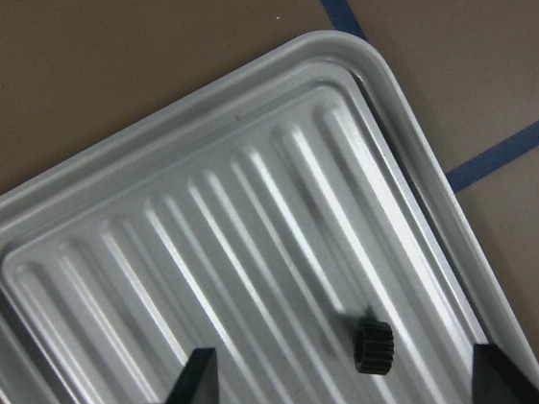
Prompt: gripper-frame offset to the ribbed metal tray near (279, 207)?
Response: 0.025 m to the left, then 0.049 m up, then 0.039 m forward

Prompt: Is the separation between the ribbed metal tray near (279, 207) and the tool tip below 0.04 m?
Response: no

